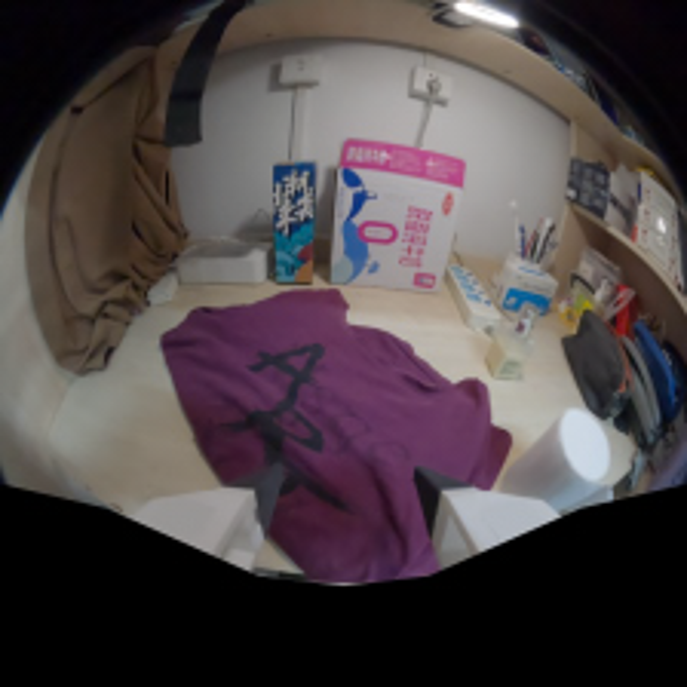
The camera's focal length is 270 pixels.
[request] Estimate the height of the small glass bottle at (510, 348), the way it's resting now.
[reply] Roughly 10.5 cm.
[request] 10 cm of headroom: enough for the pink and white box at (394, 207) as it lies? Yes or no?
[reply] No.
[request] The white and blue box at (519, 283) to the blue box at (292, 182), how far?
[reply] Roughly 48.0 cm.
